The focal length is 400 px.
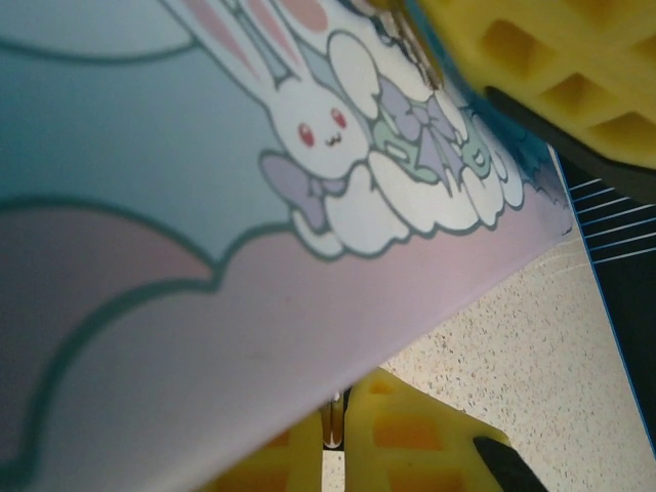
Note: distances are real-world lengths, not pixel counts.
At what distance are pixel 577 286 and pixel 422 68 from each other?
16.59 inches

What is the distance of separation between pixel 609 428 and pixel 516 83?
1.286ft

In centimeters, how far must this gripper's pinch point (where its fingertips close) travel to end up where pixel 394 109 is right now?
6.6

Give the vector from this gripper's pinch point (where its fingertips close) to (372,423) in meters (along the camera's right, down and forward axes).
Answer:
(0.006, -0.004, -0.025)

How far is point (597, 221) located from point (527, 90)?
23.19 inches

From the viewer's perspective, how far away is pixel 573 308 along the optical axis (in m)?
0.370

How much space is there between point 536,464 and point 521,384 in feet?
0.139

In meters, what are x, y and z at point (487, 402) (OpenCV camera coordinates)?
(0.081, 0.079, 0.201)

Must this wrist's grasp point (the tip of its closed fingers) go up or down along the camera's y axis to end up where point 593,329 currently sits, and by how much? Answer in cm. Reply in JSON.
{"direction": "down", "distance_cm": 5.1}

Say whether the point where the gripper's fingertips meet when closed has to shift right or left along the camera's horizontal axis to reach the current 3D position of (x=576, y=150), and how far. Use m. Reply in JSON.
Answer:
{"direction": "right", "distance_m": 0.041}

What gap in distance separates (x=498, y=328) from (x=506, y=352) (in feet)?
0.049

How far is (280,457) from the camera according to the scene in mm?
58

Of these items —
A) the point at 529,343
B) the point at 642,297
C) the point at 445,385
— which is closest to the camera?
the point at 445,385

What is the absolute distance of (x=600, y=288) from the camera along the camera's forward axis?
513 millimetres

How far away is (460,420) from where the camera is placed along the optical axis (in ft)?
0.219

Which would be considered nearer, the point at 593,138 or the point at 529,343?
the point at 593,138

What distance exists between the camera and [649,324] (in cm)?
49.1

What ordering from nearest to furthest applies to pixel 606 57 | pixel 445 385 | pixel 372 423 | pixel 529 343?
pixel 606 57
pixel 372 423
pixel 445 385
pixel 529 343

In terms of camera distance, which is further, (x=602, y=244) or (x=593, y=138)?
(x=602, y=244)

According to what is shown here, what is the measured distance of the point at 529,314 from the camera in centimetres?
28.2

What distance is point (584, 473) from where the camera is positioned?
26.7 centimetres

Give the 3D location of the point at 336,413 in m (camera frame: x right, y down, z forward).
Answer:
(0.002, 0.032, 0.077)

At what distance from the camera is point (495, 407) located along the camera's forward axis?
20.5 cm

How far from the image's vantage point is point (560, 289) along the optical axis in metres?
0.355

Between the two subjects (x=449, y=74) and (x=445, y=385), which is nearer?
(x=449, y=74)

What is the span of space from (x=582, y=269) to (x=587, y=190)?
17.1cm

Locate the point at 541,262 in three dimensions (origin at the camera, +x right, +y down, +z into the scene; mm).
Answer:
(183, 15, 340)
